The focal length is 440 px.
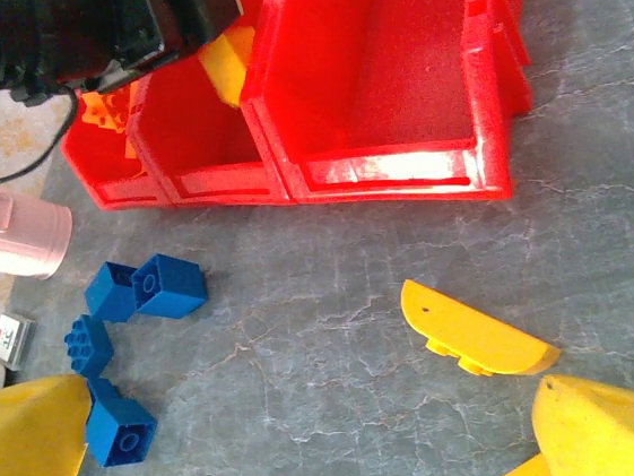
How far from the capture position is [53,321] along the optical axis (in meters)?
0.473

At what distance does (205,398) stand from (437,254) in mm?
189

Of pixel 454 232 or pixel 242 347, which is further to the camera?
pixel 242 347

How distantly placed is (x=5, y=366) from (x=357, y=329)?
46.2 centimetres

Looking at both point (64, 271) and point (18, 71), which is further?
point (64, 271)

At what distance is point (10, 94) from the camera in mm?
194

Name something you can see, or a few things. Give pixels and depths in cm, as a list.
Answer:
- pink cup (1, 234): 44.6 cm
- grey table (318, 302): 26.9 cm

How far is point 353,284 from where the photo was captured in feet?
0.844

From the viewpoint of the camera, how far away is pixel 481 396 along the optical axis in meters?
0.201

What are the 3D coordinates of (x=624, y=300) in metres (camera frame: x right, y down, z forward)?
(0.124, 0.025, 0.178)

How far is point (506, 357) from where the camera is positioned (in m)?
0.170

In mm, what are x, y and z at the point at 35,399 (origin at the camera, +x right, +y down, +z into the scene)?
(-50, 29, 77)

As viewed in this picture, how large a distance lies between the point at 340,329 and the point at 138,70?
17.6 cm

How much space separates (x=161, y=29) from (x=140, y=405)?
0.913 ft

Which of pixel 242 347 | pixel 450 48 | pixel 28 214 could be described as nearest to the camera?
pixel 450 48

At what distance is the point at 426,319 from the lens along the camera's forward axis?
0.193 metres

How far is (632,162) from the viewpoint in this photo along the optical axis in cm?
18.9

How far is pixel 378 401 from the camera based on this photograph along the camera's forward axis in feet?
0.754
